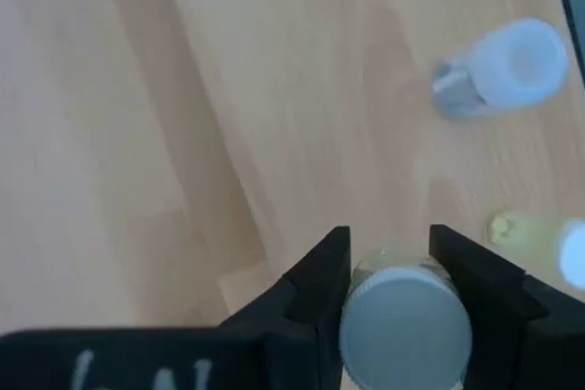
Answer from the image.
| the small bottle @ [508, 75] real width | 31 mm |
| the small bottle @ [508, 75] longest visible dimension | 67 mm |
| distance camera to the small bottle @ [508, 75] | 150 mm |
